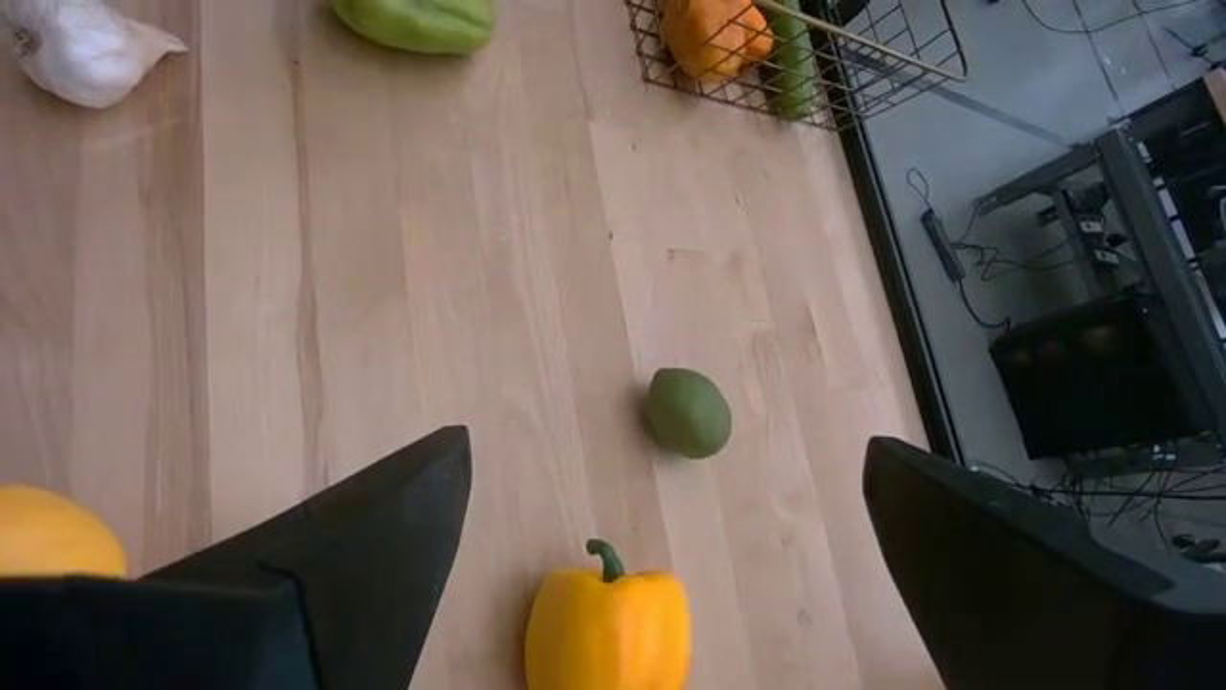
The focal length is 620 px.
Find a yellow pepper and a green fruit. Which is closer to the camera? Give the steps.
Yellow pepper: at (610, 616), depth ≈ 27.7 cm
Green fruit: at (686, 405), depth ≈ 37.2 cm
Comparison: 27.7 < 37.2
Closer: yellow pepper
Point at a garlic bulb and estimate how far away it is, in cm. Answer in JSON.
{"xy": [87, 48], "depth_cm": 25.9}
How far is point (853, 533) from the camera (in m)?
0.469
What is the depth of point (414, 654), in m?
0.085
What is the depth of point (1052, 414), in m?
2.216
